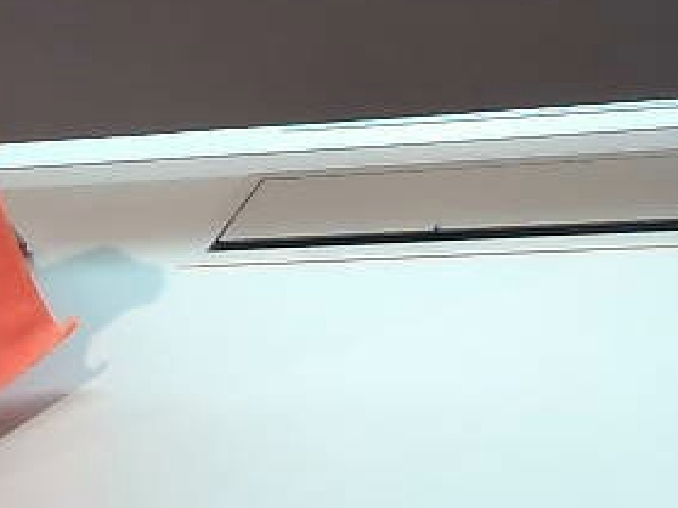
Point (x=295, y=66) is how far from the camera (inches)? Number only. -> 26.1
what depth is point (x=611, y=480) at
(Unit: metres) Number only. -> 0.373
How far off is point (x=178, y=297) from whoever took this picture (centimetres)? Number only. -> 55.1
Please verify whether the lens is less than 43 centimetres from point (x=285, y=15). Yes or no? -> No.
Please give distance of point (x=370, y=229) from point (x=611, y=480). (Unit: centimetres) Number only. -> 23.9
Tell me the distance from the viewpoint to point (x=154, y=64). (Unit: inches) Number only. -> 27.0
